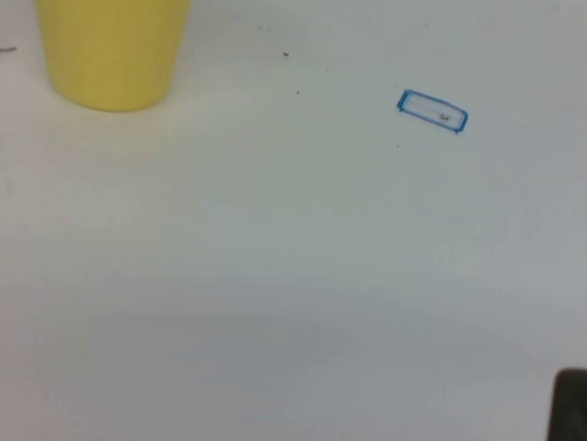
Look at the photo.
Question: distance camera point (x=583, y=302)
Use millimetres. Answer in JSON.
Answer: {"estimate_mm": 317}

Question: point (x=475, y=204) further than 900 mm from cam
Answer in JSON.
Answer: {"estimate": false}

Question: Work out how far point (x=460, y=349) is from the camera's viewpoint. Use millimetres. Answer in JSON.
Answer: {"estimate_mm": 285}

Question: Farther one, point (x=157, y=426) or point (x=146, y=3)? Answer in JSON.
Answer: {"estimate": "point (x=146, y=3)"}

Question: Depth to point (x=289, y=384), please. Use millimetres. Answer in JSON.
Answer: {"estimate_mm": 259}

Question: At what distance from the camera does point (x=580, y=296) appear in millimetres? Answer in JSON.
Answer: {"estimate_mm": 319}

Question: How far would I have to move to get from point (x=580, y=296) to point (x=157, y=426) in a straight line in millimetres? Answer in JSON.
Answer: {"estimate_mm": 185}

